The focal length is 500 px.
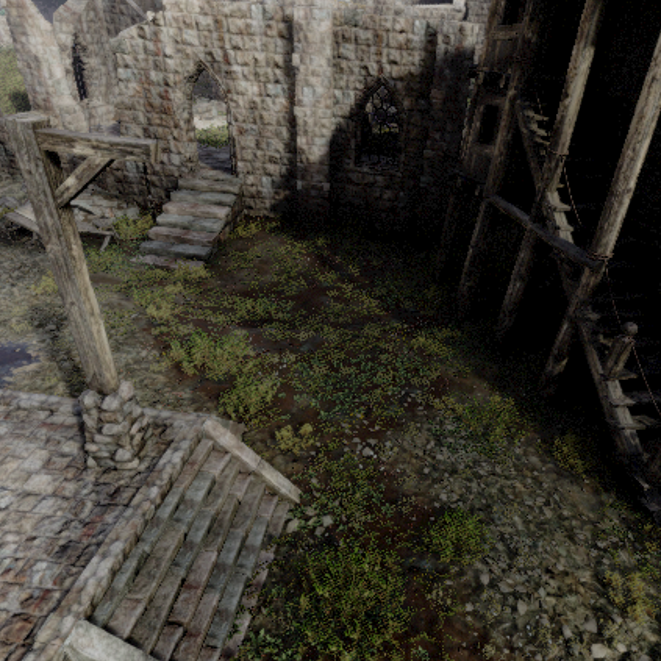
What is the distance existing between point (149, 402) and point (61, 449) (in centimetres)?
350

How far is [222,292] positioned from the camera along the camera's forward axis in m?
18.0

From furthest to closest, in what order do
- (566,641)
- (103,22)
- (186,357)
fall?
1. (103,22)
2. (186,357)
3. (566,641)

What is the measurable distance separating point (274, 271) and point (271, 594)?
13212 mm

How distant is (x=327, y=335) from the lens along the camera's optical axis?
47.7 ft

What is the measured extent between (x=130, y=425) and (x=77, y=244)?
109 inches

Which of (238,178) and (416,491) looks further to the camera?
(238,178)

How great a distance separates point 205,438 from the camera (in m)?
8.85

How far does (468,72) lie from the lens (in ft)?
47.8

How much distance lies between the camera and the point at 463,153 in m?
15.5

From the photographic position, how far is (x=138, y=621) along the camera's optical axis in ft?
21.0

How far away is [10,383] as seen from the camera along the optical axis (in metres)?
12.5

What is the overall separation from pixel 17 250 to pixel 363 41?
1413 cm

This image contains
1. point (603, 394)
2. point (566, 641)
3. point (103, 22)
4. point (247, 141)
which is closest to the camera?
point (566, 641)

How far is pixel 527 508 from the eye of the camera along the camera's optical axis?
9062 millimetres

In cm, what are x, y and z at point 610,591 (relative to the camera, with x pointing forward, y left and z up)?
(745, -465, -434)

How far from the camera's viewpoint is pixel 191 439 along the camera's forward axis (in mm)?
8462

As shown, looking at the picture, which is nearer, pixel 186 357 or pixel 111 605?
pixel 111 605

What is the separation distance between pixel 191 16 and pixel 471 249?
521 inches

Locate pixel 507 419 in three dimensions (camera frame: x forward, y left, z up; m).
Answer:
(11.11, -4.15, -2.09)

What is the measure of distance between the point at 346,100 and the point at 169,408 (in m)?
13.6

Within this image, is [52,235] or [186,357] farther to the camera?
[186,357]

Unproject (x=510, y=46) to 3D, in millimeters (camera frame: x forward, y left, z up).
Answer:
(13169, -4741, 7335)
